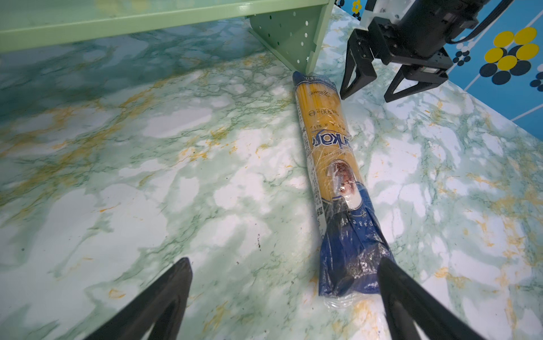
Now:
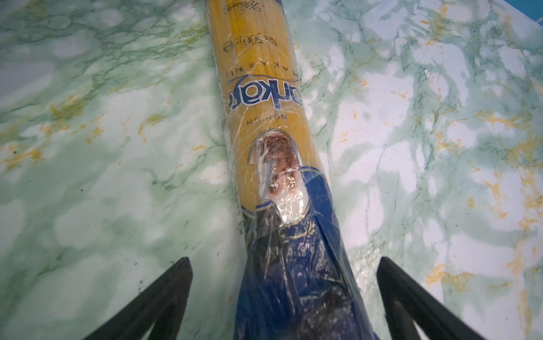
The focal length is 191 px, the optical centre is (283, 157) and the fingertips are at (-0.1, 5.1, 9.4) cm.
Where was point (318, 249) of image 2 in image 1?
[369, 224]
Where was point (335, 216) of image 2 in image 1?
[375, 214]
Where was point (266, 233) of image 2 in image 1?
[339, 211]
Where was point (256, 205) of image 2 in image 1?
[332, 197]
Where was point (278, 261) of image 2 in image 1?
[348, 225]
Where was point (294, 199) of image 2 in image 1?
[353, 197]
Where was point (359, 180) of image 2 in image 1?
[386, 202]
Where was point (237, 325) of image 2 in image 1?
[322, 260]
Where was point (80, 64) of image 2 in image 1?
[224, 111]
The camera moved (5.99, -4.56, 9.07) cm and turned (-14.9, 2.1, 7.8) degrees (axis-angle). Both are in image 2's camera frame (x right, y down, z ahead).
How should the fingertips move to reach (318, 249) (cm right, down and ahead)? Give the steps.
Match in image 1: (369, 224)
Lens distortion: small
With the camera's turn undone = (369, 224) rotated by (14.9, -2.1, -7.8) degrees = (361, 160)
Shift in y = 160 - 249 = -89 px
Pixels from centre = 160 - 157 = 3 px
Depth = (focal length * move down - pixels from centre * move ahead) / shift = (191 * (-4.56) - 3 * 9.07) / (-89) = (-870.96 - 27.21) / (-89) = -898.17 / (-89) = 10.1 cm
Right of the camera ~ 1.9 cm
Down from the camera ~ 4.6 cm
From the fingertips = (right, down, depth) - fingertips = (1.9, 4.6, 10.1) - (-0.1, 5.1, 9.4) = (2.0, -0.5, 0.7) cm
Between the fingers? maybe
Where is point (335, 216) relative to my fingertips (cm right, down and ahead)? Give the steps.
Match in image 1: (375, 214)
Lens distortion: small
With the camera's turn undone = (375, 214) rotated by (14.9, -2.1, -7.8) degrees = (367, 151)
Shift in y = 151 - 216 = -65 px
Pixels from centre = 151 - 157 = -6 px
Depth = (focal length * move down - pixels from centre * move ahead) / shift = (191 * (-4.56) - (-6) * 9.07) / (-65) = (-870.96 - (-54.42)) / (-65) = -816.54 / (-65) = 12.6 cm
Right of the camera ~ 3.4 cm
Down from the camera ~ 3.7 cm
From the fingertips = (right, down, depth) - fingertips = (3.4, 3.7, 12.6) - (-0.1, 5.1, 9.4) = (3.5, -1.4, 3.2) cm
Between the fingers? no
